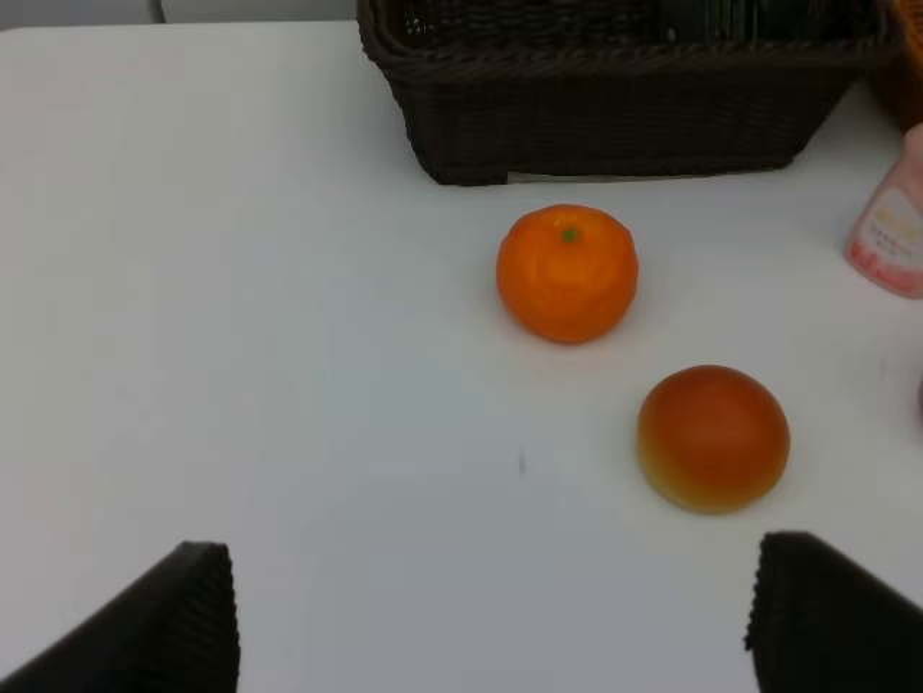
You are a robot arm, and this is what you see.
> From which side should air be blown at the pink bottle seen at <886, 241> to move it toward the photo's middle, left or right?
right
> If the pink bottle seen at <886, 241> were slid sideways to the farther side edge of the photo, which edge would it reach, right or left?
left
